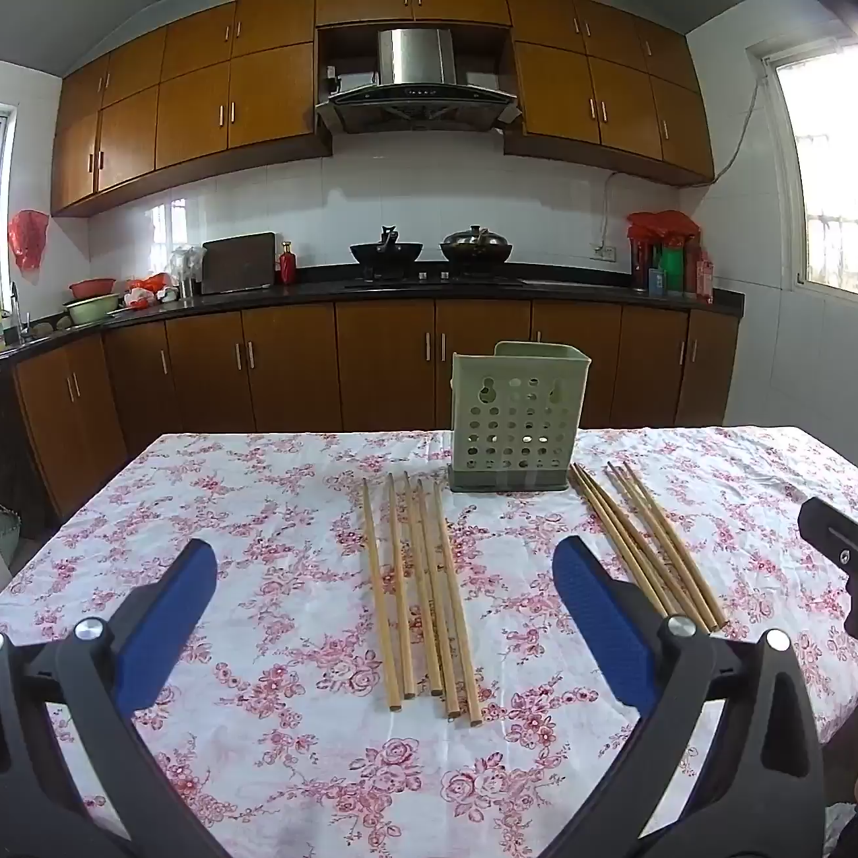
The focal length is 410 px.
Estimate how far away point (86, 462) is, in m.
1.433
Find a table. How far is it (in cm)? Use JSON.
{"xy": [271, 726], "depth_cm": 17.4}
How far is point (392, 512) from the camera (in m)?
0.369
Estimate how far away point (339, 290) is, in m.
1.501
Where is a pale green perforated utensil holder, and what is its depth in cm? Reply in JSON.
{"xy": [515, 416], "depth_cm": 36.8}
